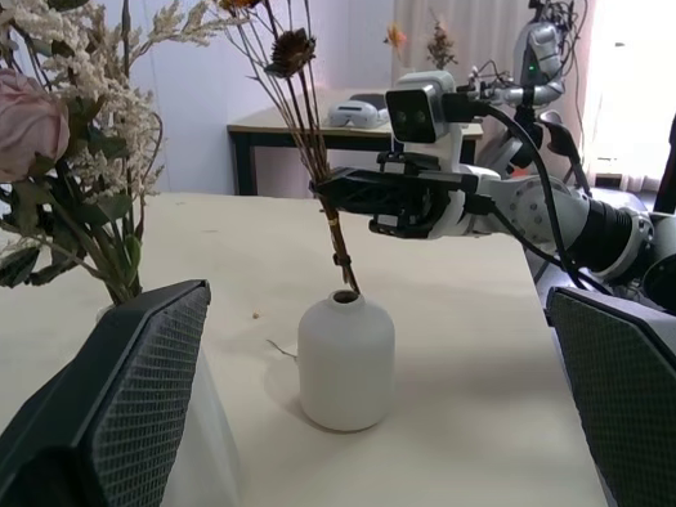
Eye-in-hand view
Quick one: depth of the spot at pixel 10,203 (meters)? Digits only. 0.214
I'd like to know the distance between the spot at pixel 531,463 and the spot at pixel 139,494. Report lengths in meters. Digits only. 0.344
Which sits in front relative to the camera, the spot at pixel 139,494 or the spot at pixel 555,237? spot at pixel 139,494
Figure out the depth difference between the spot at pixel 529,341 and the closer spot at pixel 531,463
Report lengths in meters. Digits only. 0.135
Tell me the distance from the camera to the spot at pixel 90,378. Report lengths in meters. Digits only. 0.065
How far off is the spot at pixel 164,360 from whoever took this picture (meters)? Digits only. 0.079
The spot at pixel 10,203 is how far from the spot at pixel 555,237 (meters)? Digits only. 0.351
